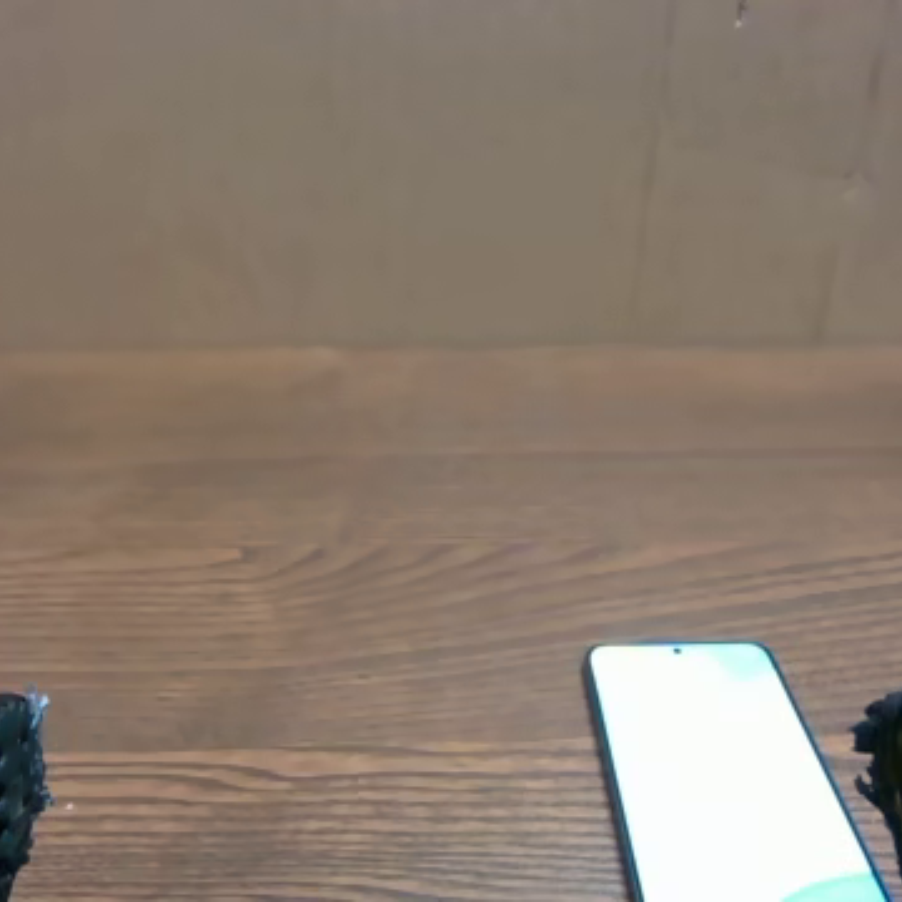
Tell me the horizontal and vertical moves to align the end effector with the phone at column 735, row 830. I need it in centimeters. -> right 9.5 and down 15.1
Along the gripper's forward direction, how far do the fingertips have left to the phone at column 735, row 830? I need it in centimeters. -> 10.9
